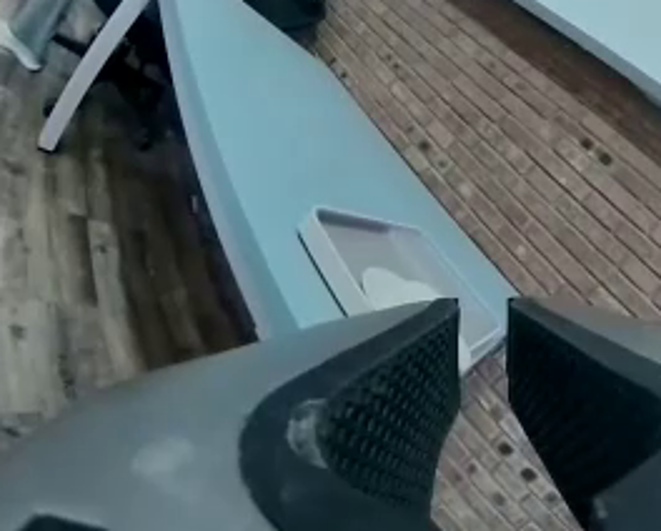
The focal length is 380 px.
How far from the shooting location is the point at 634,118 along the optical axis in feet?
2.50

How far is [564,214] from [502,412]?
0.58m

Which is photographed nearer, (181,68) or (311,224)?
(311,224)

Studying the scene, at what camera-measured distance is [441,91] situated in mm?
1140

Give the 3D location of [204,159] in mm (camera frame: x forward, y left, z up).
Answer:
(483, 162, 122)

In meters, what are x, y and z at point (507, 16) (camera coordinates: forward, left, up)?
(0.991, -0.563, 0.829)

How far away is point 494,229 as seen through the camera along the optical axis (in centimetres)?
102.9

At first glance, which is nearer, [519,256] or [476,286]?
[476,286]

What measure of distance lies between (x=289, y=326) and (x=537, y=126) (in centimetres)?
96.0

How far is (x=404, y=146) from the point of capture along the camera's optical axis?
121.9 centimetres

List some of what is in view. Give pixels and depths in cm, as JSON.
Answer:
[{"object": "tray", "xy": [356, 241], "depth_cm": 51.5}]

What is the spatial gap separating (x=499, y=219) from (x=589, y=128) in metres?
0.38

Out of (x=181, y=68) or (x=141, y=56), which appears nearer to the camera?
(x=181, y=68)

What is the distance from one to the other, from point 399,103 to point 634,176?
0.82 metres

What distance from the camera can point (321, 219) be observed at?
47.1 cm

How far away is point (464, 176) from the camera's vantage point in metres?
1.09

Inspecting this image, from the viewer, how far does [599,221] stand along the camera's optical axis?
0.84 metres

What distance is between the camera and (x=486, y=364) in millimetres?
1038
